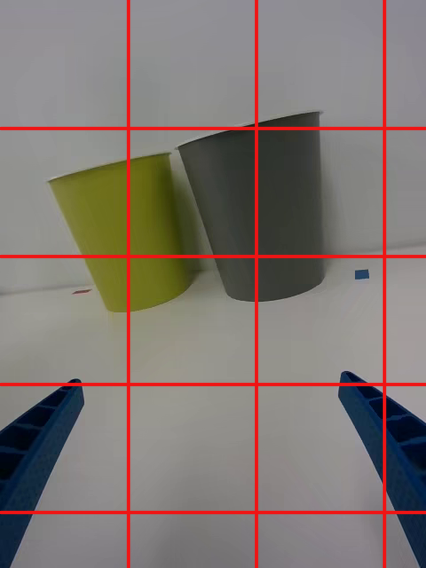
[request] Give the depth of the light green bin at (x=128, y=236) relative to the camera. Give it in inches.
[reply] 20.8 inches
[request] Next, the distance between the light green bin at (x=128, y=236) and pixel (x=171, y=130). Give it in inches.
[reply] 8.5 inches
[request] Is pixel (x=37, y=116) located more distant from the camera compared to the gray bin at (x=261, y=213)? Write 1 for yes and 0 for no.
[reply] 1
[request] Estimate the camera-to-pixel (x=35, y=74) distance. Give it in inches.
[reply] 24.8 inches
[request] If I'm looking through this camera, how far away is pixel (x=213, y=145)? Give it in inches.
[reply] 16.3 inches
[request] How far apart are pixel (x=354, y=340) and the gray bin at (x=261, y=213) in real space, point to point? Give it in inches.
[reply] 7.5 inches
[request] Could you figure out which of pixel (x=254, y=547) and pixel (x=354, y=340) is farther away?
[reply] pixel (x=354, y=340)
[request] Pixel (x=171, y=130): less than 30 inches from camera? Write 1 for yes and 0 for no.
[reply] 1
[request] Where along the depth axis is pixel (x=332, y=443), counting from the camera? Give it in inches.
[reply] 9.4 inches
